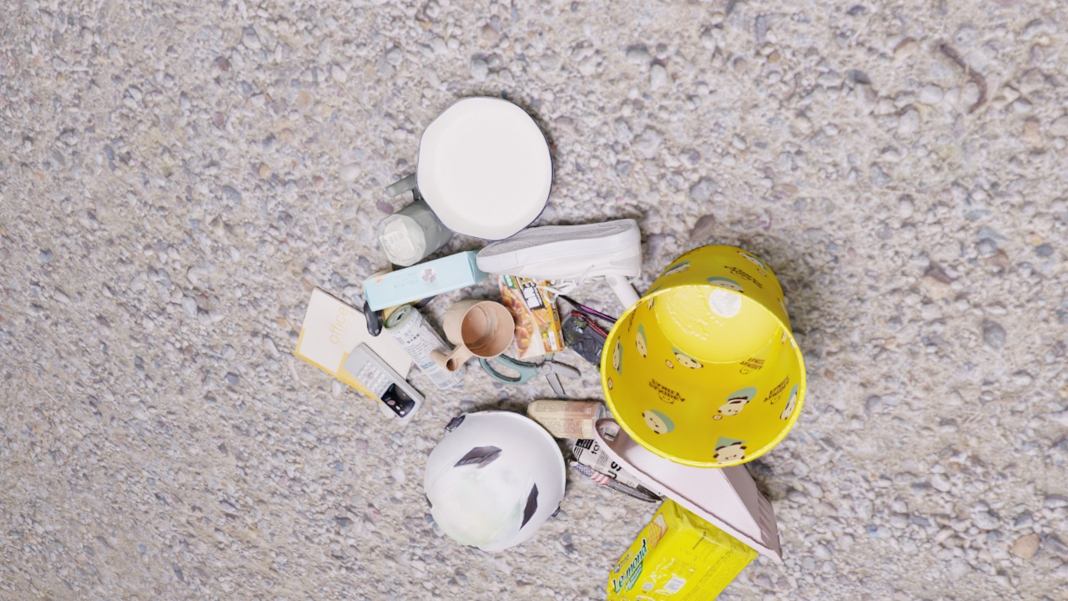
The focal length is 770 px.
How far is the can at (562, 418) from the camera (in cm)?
120.1
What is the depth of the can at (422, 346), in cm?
121.1
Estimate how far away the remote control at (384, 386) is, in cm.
129.8
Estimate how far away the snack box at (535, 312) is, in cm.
114.9
